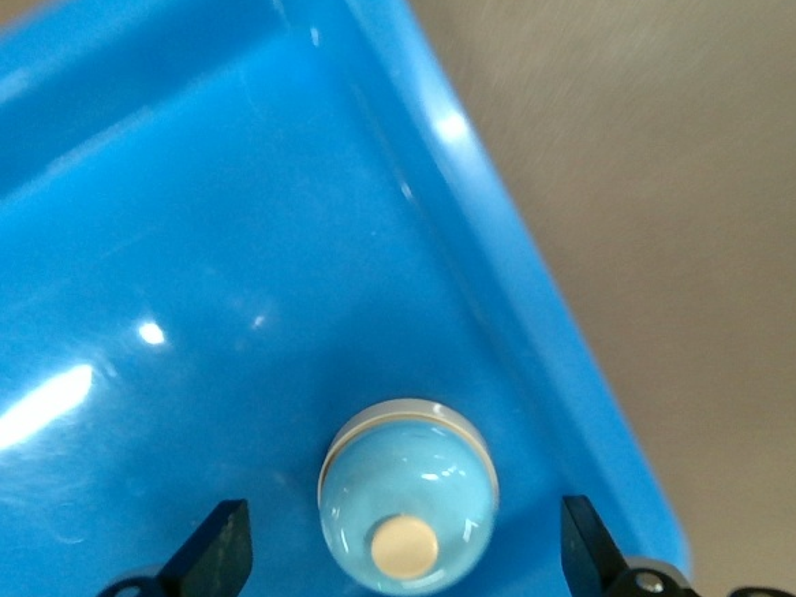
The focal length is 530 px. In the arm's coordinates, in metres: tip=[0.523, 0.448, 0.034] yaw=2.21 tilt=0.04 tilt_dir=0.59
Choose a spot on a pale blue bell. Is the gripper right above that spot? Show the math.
Pale blue bell: at (407, 493)
Where the gripper would land: (405, 507)
Gap right in the image ~ 0.000 m
Gap up in the image ~ 0.007 m
Image right, in the arm's axes = (cos(yaw), sin(yaw)) = (cos(2.21), sin(2.21)) = (-0.597, 0.803)
Image up, in the arm's axes = (-sin(yaw), cos(yaw)) = (-0.803, -0.597)
Move = gap right * image right + gap up * image up = 0.000 * (-0.597, 0.803) + 0.007 * (-0.803, -0.597) = (-0.006, -0.004) m
New position = tip + move = (0.523, 0.448) + (-0.006, -0.004) = (0.517, 0.444) m
Distance to move = sqrt((-0.006)**2 + (-0.004)**2) = 0.007 m
Lined up (within 0.02 m)? 0.007 < 0.02, so yes
